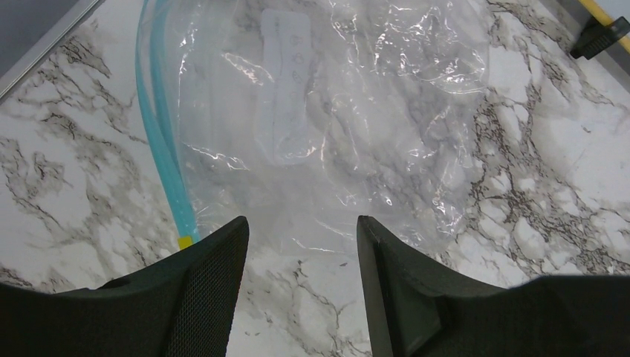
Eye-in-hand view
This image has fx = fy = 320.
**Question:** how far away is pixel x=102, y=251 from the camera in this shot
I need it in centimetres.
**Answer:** About 24.5 cm

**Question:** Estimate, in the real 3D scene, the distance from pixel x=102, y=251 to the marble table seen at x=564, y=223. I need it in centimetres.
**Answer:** About 38.4 cm

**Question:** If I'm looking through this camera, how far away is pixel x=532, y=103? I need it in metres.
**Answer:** About 0.272 m

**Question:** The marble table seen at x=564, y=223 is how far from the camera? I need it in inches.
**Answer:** About 10.9 in

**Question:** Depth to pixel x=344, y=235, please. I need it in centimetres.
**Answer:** About 26.1 cm

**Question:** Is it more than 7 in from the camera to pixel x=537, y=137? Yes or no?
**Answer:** Yes

